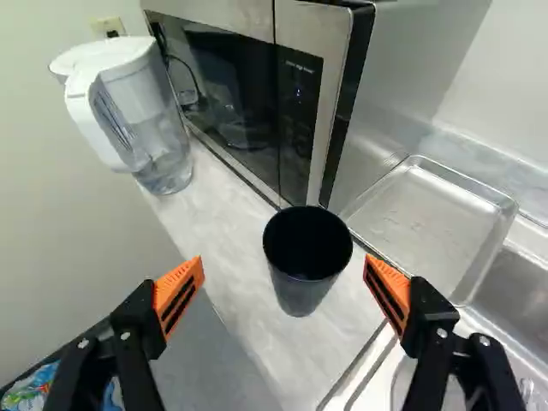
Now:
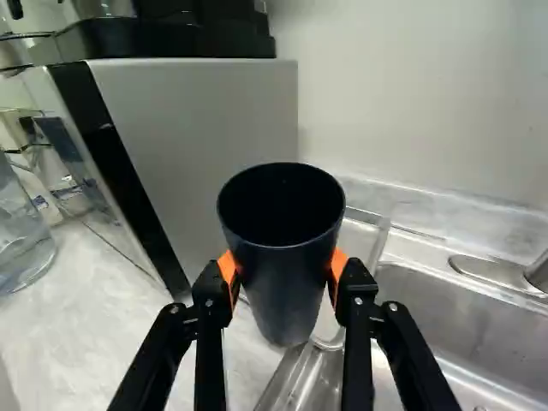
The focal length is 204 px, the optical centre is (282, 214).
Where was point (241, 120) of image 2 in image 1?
[426, 69]
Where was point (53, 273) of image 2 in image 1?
[195, 185]
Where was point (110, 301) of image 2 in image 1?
[250, 219]
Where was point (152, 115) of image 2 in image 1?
[384, 66]
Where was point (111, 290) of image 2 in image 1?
[248, 210]
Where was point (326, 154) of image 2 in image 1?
[469, 114]
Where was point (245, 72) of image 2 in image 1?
[456, 12]
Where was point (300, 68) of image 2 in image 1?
[483, 0]
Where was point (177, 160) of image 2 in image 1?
[373, 114]
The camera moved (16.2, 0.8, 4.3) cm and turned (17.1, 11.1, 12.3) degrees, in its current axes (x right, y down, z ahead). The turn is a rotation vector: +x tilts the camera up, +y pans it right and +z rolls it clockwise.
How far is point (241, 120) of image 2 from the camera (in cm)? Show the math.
Same point in image 1: (426, 69)
Lens distortion: small
Corrected for the turn = (426, 69) rotated by (-17.1, -11.1, -12.3) degrees = (338, 138)
Disparity in x = 338 - 241 = 97 px
Pixels from centre = 338 - 282 = 56 px
Depth = (focal length × move right - pixels from centre × move ahead) / disparity = (204 × 16.2 - 56 × 4.3) / 97 = (3304.8 - 240.8) / 97 = 3064 / 97 = 31.6 cm
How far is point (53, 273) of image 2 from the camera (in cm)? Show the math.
Same point in image 1: (195, 185)
Lens distortion: too large to triangulate
Estimated depth ≈ 39.2 cm
